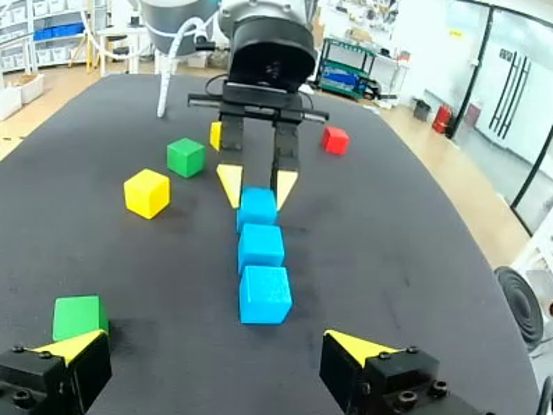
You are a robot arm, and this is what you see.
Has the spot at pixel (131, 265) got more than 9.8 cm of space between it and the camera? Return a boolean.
true
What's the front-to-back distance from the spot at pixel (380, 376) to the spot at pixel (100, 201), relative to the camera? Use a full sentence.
Along the depth axis, the spot at pixel (100, 201) lies beyond the spot at pixel (380, 376) by 18.8 cm.
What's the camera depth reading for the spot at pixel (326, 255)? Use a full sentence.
Along the camera's viewing axis, the spot at pixel (326, 255) is 26.9 cm out.
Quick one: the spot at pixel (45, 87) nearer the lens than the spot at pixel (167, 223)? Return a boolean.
false
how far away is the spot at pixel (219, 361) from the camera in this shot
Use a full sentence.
Measured from the camera, the spot at pixel (219, 361) is 16.7 cm away.
